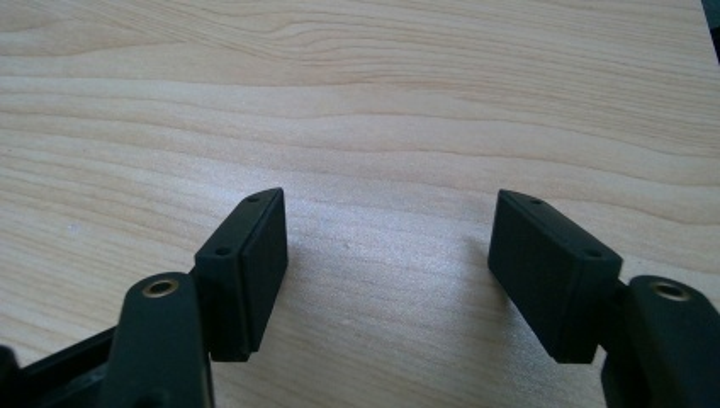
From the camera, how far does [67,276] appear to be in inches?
4.17

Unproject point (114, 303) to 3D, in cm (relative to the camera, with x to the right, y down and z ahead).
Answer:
(-6.8, 2.8, 10.2)

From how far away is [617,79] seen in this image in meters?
0.146

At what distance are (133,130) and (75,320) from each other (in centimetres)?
6.6

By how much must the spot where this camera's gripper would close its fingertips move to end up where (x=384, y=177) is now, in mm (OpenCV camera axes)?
(0, -15, 11)

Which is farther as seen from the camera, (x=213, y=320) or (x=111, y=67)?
(x=111, y=67)

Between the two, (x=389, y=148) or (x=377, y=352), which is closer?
(x=377, y=352)

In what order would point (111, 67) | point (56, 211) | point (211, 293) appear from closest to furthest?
point (211, 293) < point (56, 211) < point (111, 67)

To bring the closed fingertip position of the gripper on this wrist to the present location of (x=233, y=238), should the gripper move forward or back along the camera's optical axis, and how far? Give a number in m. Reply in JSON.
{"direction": "back", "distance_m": 0.043}

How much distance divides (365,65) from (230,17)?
6.6 cm

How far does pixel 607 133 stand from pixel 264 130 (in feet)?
0.407

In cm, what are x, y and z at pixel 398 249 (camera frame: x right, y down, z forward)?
(1.2, 1.4, 11.1)

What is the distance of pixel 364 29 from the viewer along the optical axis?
6.23 inches

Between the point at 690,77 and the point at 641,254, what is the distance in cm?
8.9

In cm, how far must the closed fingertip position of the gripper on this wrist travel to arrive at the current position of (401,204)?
1.0

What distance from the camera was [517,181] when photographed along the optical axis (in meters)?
0.123

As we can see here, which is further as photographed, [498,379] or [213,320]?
[498,379]

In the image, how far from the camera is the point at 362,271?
4.25 inches

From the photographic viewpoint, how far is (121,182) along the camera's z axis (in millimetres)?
121

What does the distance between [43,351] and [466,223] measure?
12.3 centimetres

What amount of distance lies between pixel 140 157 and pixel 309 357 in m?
0.089

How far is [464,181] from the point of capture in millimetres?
123

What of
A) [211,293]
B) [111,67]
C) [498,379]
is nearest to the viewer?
[211,293]

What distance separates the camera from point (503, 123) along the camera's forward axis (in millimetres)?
135

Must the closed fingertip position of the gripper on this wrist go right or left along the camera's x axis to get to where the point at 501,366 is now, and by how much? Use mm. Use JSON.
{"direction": "right", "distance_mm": 29}

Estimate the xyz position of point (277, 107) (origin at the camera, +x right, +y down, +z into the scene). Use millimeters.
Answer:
(-30, -35, 137)

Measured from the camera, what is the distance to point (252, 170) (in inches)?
4.87
